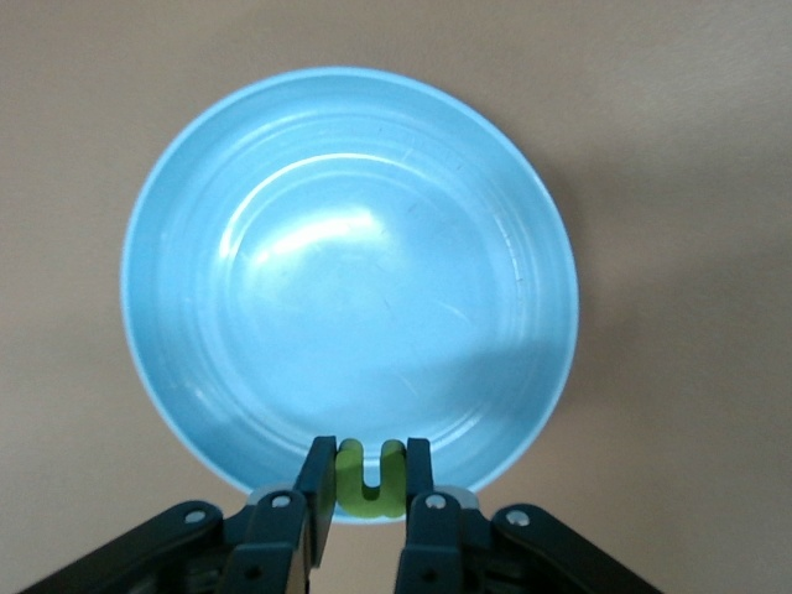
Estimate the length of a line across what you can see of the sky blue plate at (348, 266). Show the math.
Actual span ≈ 19.6 cm
Opposite edges: (121, 280), (574, 278)
Apparent span = √((574 − 121)² + (280 − 278)²) = 453 px
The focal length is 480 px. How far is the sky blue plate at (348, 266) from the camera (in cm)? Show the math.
Depth = focal length × actual span ÷ apparent span = 480 × 19.6 ÷ 453 = 20.8 cm
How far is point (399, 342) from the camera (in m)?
0.226
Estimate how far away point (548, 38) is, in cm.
19.7
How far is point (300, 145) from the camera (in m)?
0.211
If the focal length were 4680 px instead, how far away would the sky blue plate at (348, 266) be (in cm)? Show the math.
Depth = focal length × actual span ÷ apparent span = 4680 × 19.6 ÷ 453 = 202.5 cm
